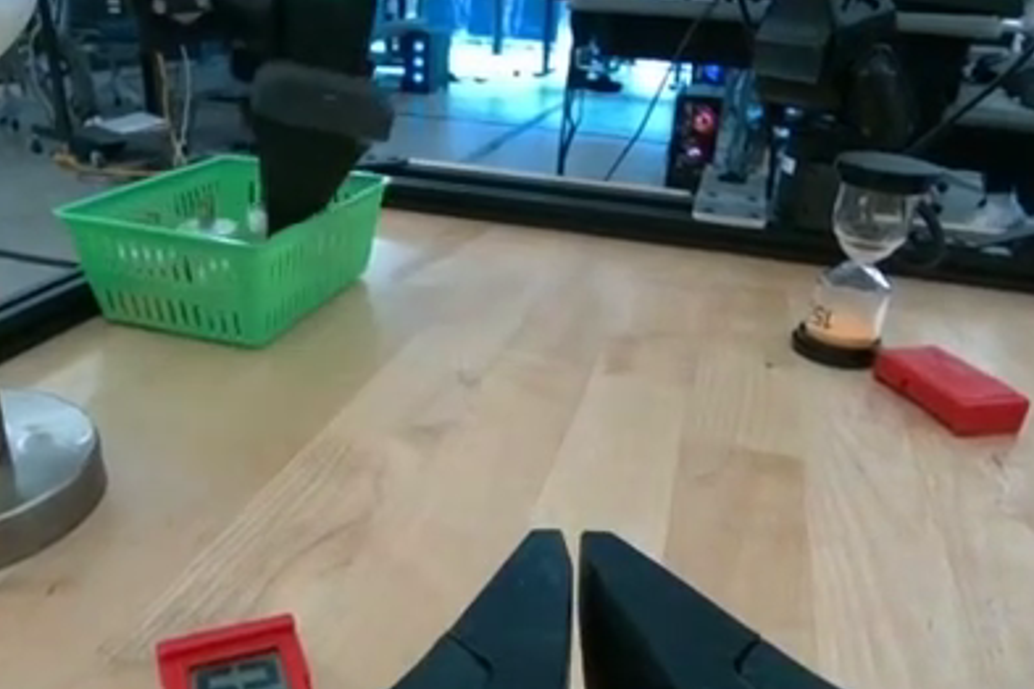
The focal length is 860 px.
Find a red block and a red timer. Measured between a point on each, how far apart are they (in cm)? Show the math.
Red block: pixel (969, 401), depth ~ 36.4 cm
Red timer: pixel (232, 669), depth ~ 21.0 cm
Difference in the image plane ~ 27.8 cm
Depth difference = 36.4 - 21.0 = 15.4 cm
Distance = sqrt(difference in the image plane**2 + depth difference**2) = sqrt(27.8**2 + 15.4**2) = 31.8 cm
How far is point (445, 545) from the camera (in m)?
0.28
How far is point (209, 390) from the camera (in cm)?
36.8
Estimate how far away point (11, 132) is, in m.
4.19
